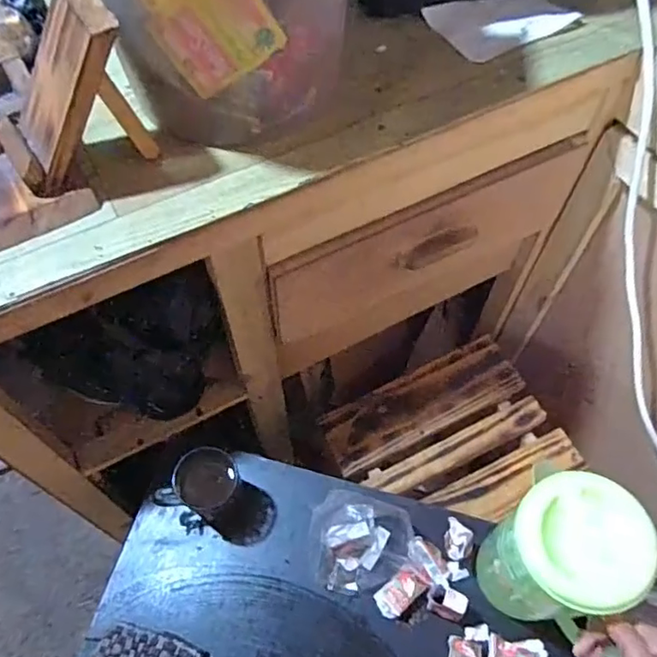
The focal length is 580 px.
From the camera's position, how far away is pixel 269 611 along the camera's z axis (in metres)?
0.611

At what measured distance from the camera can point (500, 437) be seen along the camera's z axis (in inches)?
32.67

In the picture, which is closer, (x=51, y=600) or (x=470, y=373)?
(x=470, y=373)

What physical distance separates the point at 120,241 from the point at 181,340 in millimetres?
274

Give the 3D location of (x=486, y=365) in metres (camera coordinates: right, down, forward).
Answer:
(0.236, 0.060, 0.879)

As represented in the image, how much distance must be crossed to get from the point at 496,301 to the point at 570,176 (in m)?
0.289

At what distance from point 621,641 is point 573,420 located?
1.904 feet

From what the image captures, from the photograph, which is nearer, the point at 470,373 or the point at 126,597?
the point at 126,597

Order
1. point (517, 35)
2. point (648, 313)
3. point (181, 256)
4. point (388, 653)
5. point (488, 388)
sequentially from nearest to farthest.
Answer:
point (181, 256) → point (388, 653) → point (517, 35) → point (648, 313) → point (488, 388)

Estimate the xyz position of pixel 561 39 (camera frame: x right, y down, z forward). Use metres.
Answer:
(0.243, -0.300, 0.647)

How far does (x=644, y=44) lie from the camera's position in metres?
0.639

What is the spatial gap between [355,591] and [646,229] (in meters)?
0.553

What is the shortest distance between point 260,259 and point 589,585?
1.338 feet

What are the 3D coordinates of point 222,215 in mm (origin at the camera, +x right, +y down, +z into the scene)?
(-95, -97, 517)

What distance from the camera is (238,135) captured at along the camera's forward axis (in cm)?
55.3

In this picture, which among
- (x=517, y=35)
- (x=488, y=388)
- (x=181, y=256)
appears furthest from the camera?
(x=488, y=388)

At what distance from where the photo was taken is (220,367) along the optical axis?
78.3cm

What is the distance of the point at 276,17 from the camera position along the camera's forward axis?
0.484 meters

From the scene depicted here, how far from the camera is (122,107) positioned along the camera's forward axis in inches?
20.09

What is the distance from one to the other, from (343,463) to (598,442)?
442 millimetres

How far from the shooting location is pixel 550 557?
0.454m

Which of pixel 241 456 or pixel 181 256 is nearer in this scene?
pixel 181 256

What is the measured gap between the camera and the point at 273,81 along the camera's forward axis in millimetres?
542
